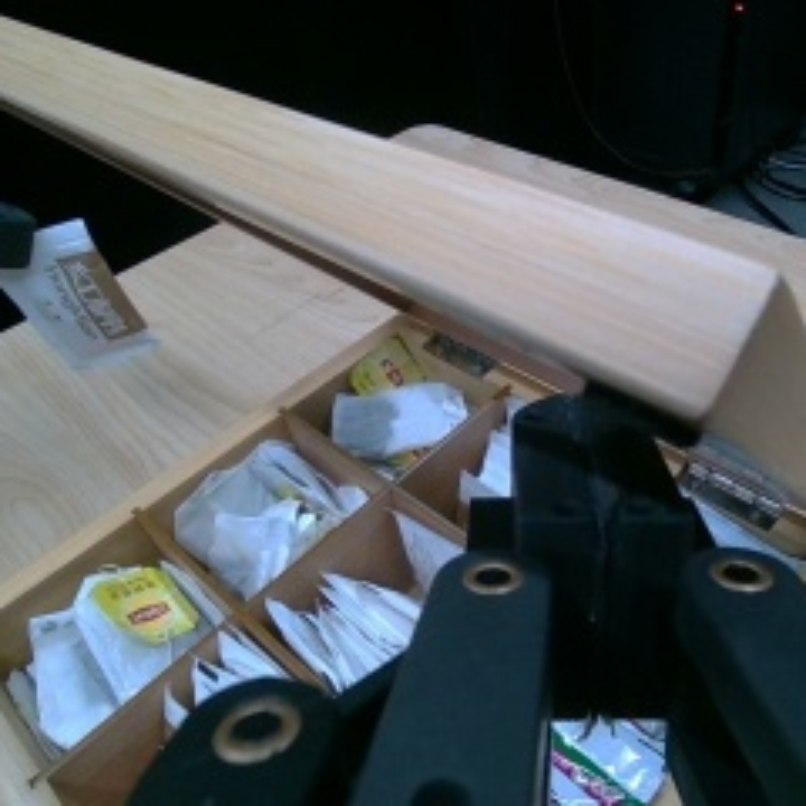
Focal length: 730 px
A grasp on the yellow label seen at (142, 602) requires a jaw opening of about 0.9 inches.
